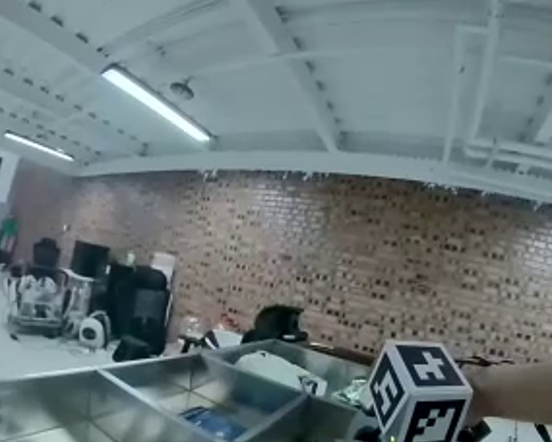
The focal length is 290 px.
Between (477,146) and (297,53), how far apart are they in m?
1.404

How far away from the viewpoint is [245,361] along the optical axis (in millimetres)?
555

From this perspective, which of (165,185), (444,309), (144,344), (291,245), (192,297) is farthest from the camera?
(165,185)

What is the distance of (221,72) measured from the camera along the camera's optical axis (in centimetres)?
247.2

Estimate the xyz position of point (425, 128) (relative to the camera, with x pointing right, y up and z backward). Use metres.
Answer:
(1.278, 0.856, -2.419)

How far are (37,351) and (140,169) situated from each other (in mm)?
2625

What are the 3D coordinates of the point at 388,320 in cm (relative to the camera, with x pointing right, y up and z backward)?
(93.8, -80.6, -221.2)

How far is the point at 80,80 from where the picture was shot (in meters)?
2.795

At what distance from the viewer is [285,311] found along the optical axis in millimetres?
1502

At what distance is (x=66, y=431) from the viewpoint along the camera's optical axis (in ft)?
0.825

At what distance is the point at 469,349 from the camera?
187.8 cm

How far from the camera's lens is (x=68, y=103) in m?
3.290

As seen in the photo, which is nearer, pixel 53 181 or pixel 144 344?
pixel 144 344

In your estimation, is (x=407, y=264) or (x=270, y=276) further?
(x=270, y=276)

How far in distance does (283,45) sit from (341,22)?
1.293ft

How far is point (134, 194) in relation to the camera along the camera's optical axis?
4.000 metres

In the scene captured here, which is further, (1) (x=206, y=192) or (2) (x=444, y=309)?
(1) (x=206, y=192)

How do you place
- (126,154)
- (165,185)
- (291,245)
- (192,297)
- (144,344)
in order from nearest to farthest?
(144,344) < (291,245) < (192,297) < (165,185) < (126,154)

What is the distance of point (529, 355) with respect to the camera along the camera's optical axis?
1.663 m

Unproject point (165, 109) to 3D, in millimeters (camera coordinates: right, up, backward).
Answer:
(-890, 926, -2355)

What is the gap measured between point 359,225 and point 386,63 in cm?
132.0

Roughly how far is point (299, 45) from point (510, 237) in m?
2.192

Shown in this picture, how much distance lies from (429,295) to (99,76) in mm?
3573
